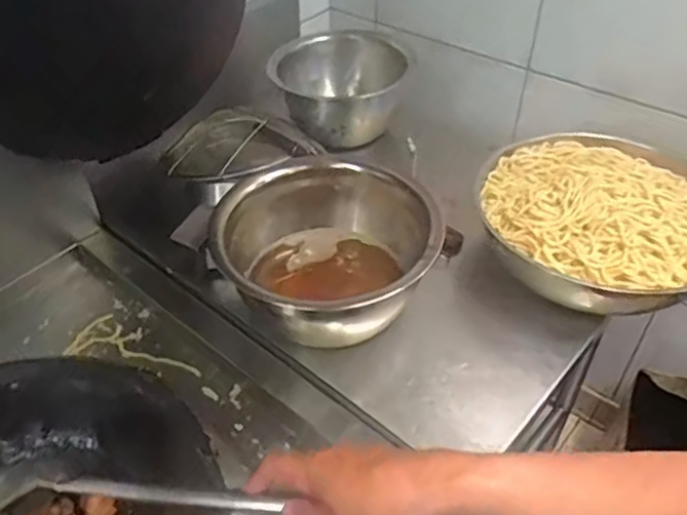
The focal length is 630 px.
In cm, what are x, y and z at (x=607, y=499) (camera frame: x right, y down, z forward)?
(16.7, 15.4, 42.2)

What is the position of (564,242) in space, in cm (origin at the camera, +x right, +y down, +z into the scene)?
(29.9, -2.0, 89.3)

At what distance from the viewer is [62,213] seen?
42.35 inches

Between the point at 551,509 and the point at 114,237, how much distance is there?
88.2cm

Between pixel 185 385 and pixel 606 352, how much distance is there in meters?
1.009

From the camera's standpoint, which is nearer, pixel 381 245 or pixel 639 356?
pixel 381 245

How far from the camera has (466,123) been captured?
1458 millimetres

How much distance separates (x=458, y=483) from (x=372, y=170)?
57.7 centimetres

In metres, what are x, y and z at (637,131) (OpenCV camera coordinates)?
(0.543, -0.234, 1.227)

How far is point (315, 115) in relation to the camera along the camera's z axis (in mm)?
1176

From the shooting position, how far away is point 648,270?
86.2 cm

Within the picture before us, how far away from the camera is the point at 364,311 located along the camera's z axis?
83.9 cm

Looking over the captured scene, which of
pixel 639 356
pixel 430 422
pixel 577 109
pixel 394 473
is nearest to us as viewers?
pixel 394 473

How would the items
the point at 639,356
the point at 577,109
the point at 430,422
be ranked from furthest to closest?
1. the point at 639,356
2. the point at 577,109
3. the point at 430,422

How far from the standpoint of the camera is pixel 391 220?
96.9 centimetres

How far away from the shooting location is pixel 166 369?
0.952 metres

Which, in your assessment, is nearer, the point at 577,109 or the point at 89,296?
the point at 89,296

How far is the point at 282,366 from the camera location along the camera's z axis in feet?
2.966

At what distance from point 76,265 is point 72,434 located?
44.1cm

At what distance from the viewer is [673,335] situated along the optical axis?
1.398 m

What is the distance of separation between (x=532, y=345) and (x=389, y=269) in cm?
23.8

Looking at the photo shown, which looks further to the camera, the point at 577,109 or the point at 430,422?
the point at 577,109

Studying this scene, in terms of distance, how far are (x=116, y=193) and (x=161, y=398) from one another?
46.3 centimetres
